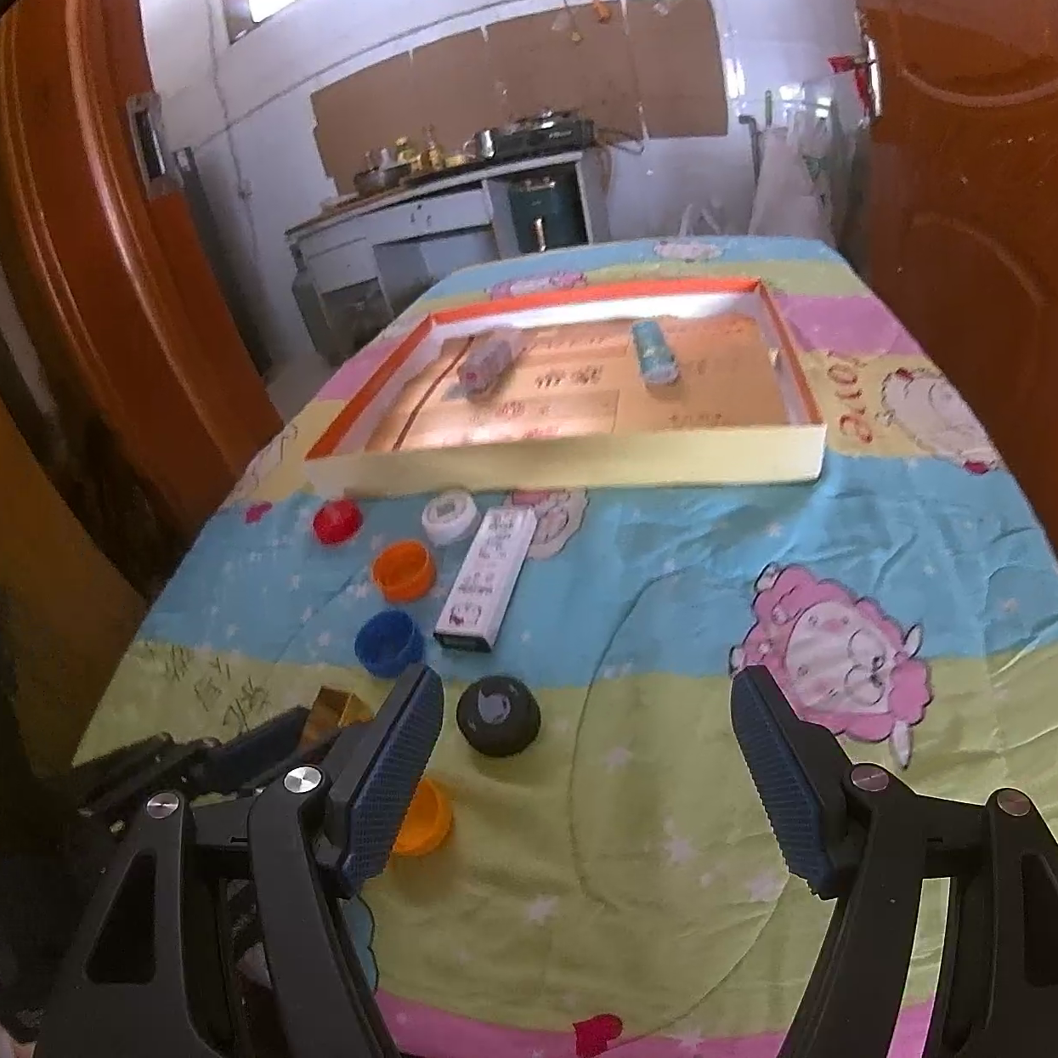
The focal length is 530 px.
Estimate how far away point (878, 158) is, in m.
0.726
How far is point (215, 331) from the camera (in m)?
0.321
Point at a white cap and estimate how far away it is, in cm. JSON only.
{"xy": [452, 515], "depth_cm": 25.9}
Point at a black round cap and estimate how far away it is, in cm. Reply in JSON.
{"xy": [499, 710], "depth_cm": 17.6}
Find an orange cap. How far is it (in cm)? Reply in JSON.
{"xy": [404, 568], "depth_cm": 24.4}
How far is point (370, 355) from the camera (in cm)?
47.6
